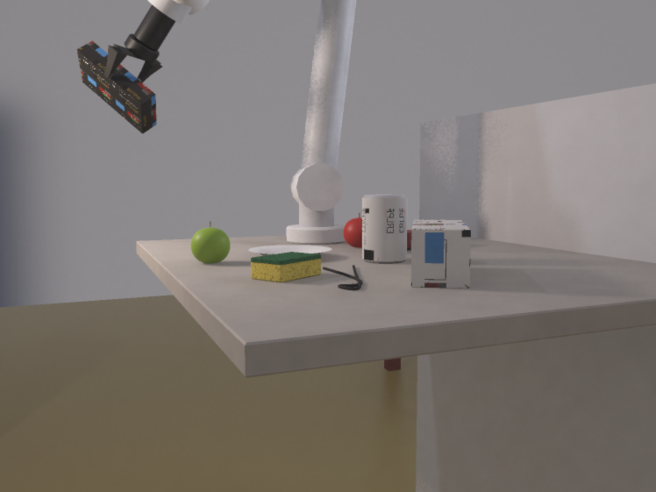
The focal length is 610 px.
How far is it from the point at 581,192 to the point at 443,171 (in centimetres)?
46.3

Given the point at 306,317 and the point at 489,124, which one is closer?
the point at 306,317

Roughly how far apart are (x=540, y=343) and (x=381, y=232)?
48.8 centimetres

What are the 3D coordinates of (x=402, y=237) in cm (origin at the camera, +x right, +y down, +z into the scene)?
(12.1, -1.4, 98.4)

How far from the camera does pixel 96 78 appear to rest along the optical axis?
1232 mm

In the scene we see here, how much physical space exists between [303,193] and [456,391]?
25.82 inches

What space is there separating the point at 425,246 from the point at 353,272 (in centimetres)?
15.0

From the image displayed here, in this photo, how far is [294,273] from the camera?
816 mm

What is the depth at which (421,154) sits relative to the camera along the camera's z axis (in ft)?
5.347

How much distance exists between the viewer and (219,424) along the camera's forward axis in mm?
2615

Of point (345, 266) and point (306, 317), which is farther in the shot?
point (345, 266)

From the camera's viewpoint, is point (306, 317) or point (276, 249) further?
point (276, 249)

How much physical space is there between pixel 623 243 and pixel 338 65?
65.3 cm

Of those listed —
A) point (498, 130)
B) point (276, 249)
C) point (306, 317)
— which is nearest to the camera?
point (306, 317)

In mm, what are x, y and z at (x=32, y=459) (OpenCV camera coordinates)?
(-1102, 796, 2295)

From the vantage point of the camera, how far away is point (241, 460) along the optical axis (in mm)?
2270

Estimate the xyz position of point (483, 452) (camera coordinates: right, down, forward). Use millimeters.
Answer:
(366, 486, 1431)

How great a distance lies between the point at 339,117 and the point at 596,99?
50.2 centimetres

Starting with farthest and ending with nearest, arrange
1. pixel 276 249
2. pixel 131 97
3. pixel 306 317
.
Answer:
1. pixel 131 97
2. pixel 276 249
3. pixel 306 317

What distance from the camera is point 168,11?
1.160 metres

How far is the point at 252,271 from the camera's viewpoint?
2.713 feet

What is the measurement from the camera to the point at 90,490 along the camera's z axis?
81.06 inches

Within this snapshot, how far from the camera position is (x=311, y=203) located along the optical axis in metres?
1.273
